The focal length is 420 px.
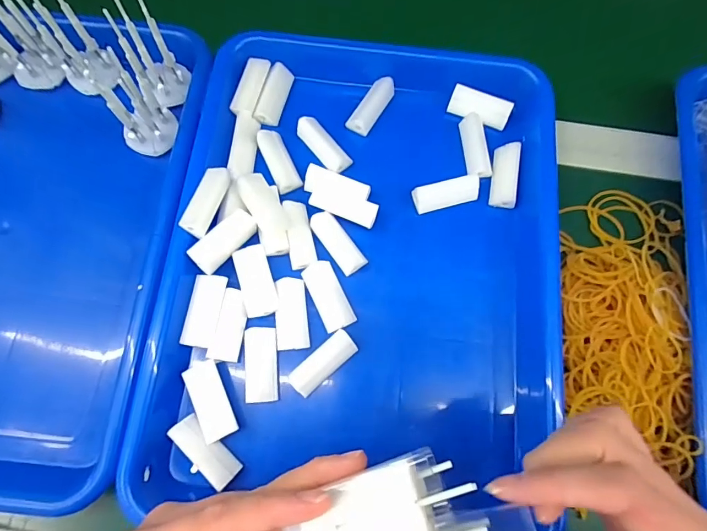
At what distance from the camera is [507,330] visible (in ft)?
0.920

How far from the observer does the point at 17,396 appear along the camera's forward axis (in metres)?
0.276

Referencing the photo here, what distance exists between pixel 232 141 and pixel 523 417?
266mm

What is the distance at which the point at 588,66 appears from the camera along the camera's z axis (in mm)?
1137

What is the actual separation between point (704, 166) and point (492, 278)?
176 millimetres

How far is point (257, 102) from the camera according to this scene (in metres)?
0.310

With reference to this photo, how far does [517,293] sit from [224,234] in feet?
0.654

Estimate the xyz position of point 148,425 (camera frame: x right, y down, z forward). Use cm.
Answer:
(-11.8, 9.2, 24.3)

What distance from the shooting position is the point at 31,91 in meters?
0.325

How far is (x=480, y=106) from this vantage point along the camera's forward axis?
12.35 inches

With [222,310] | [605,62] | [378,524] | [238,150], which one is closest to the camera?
[378,524]

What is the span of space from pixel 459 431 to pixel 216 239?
0.197 m

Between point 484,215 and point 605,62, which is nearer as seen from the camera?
point 484,215

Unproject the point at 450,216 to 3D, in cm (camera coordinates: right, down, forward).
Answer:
(7.0, -3.6, 30.5)

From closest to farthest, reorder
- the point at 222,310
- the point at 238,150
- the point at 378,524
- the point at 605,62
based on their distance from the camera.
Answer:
the point at 378,524, the point at 222,310, the point at 238,150, the point at 605,62

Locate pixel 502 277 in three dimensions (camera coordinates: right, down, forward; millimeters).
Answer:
(102, 8, 289)

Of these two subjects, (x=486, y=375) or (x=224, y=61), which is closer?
(x=486, y=375)

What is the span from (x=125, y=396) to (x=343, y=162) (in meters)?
0.205

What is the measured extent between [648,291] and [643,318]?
0.98 inches

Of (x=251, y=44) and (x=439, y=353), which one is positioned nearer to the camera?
(x=439, y=353)

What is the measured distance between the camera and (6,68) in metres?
0.317

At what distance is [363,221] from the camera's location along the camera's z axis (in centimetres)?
28.5

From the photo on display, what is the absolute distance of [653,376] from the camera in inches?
10.49
